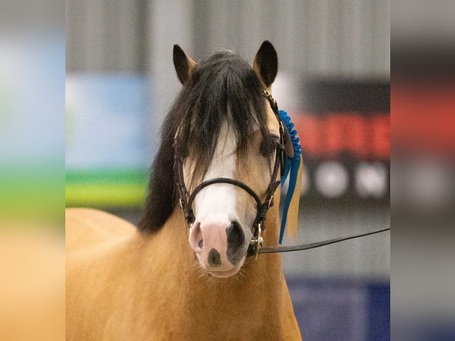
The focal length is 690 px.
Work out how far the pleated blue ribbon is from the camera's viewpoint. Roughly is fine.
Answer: Around 1.6 m
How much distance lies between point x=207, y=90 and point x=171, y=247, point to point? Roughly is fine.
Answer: Around 0.3 m
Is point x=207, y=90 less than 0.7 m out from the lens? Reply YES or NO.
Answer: NO
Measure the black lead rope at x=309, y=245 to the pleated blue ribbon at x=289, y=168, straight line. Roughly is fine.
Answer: Around 0.2 m
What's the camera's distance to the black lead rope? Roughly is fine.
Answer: Around 1.6 m
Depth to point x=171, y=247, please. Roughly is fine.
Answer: Around 1.5 m
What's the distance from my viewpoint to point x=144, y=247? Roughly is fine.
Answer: Around 1.5 m
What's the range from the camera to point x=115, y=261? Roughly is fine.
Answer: Around 1.6 m
